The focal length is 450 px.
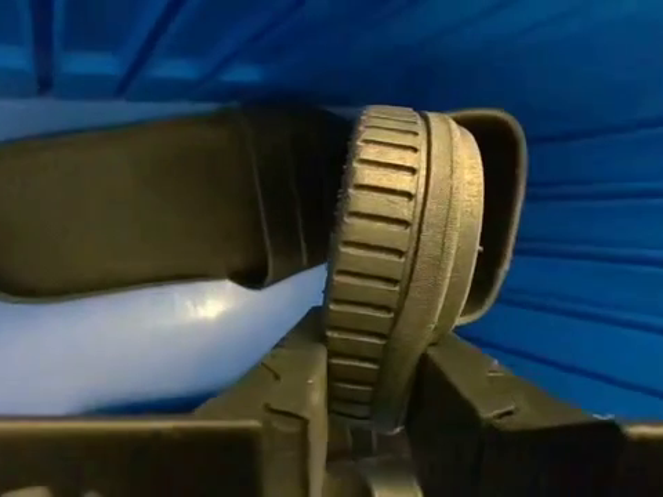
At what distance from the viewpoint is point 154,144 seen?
0.221 metres

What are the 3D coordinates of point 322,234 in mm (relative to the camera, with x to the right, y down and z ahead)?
(-5, -8, 258)

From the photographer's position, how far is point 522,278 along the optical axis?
0.267 m

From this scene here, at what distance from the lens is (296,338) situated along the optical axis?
0.085 metres

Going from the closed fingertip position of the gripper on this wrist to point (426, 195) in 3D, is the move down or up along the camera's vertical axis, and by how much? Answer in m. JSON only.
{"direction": "up", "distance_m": 0.029}

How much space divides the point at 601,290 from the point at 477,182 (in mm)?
191

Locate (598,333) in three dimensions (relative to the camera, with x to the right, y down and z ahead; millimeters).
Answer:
(141, 45, 235)

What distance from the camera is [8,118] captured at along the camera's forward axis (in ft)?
0.670

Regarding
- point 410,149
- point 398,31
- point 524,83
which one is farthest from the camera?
point 524,83

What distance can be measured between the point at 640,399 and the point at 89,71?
0.957ft

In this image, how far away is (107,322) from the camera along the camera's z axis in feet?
0.772

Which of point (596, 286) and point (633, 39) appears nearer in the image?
point (633, 39)

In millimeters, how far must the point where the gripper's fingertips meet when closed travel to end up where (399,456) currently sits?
146

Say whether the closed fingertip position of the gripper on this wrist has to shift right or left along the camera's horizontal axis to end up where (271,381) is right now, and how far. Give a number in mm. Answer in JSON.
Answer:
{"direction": "left", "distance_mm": 19}

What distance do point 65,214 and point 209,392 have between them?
130 millimetres

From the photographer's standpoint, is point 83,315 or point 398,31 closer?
point 398,31

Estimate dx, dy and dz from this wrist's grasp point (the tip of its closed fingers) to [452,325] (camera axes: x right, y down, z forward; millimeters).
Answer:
(13, -6, -25)

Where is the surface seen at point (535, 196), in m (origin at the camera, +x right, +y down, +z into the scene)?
(0.116, -0.030, 0.255)

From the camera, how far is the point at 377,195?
8.1cm

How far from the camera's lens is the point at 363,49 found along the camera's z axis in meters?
0.172

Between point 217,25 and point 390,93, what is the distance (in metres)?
0.123

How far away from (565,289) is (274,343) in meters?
0.176

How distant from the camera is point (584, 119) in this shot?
0.721ft

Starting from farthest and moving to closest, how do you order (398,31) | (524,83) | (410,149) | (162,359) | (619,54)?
(162,359) > (524,83) > (619,54) > (398,31) > (410,149)

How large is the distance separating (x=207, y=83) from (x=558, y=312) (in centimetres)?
22.1

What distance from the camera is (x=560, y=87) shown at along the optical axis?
8.31 inches
